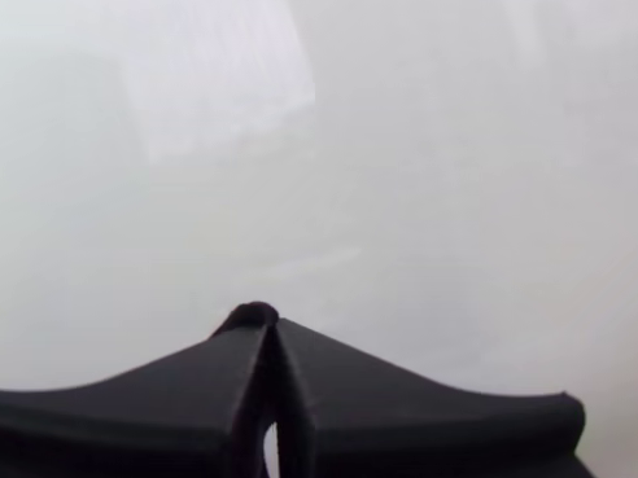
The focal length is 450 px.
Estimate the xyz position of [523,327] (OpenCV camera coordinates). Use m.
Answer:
(0.200, 0.087, 0.398)

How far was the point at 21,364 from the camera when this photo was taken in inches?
18.33

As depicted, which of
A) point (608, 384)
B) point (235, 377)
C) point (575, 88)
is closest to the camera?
point (235, 377)

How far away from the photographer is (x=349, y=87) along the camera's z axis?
353 millimetres

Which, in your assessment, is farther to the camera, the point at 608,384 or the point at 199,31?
the point at 608,384

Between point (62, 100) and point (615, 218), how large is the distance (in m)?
0.55

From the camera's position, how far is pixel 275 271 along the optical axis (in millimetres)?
401

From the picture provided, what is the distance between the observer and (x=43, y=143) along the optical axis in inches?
15.13

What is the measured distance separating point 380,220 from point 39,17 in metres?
0.40

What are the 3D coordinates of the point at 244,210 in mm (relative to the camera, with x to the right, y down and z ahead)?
(-65, -25, 388)

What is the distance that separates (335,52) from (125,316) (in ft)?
1.08

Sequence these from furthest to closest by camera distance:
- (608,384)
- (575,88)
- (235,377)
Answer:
(608,384) > (575,88) > (235,377)

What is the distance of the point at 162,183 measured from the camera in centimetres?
38.7

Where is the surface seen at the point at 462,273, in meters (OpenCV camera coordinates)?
(0.130, 0.032, 0.389)

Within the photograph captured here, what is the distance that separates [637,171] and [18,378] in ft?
2.49

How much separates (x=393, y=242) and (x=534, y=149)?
6.00 inches

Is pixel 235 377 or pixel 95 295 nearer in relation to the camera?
pixel 235 377

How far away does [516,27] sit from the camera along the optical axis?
1.073 feet

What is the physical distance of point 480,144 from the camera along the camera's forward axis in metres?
0.36

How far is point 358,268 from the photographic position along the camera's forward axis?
0.40 metres

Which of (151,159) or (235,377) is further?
(151,159)

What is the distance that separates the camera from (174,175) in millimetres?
384

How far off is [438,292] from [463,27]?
0.23 meters
